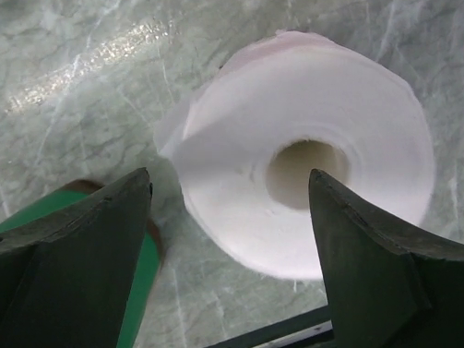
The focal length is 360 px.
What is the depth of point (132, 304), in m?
0.22
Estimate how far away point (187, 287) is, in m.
0.30
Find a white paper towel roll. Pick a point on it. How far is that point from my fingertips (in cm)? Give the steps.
Where the fingertips would meet: pixel (228, 178), depth ≈ 14.9 cm
White paper towel roll: pixel (296, 103), depth ≈ 14.5 cm
Ahead = object depth − fingertip depth = 14.5 − 14.9 = -0.4 cm
Right of the fingertips ≈ 2.7 cm
Down from the fingertips ≈ -3.0 cm
Distance = √(ahead² + right² + down²) = √((-0.4)² + 2.7² + (-3.0)²) = 4.1 cm
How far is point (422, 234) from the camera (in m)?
0.08
